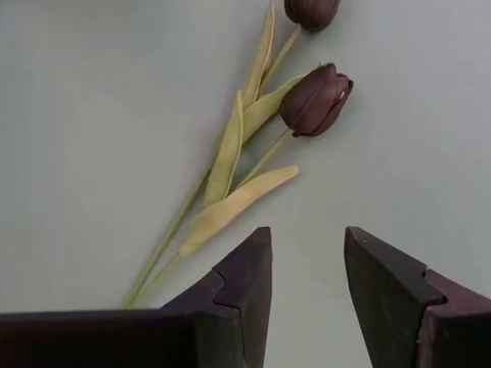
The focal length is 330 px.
> Determine the displacement, expressed in the gripper frame, that brings the fingertips to the stem at column 287, row 136. (Unit: millimetres) Answer in JSON. Count right and up and forward as positive.
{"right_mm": -8, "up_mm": 10, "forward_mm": 113}
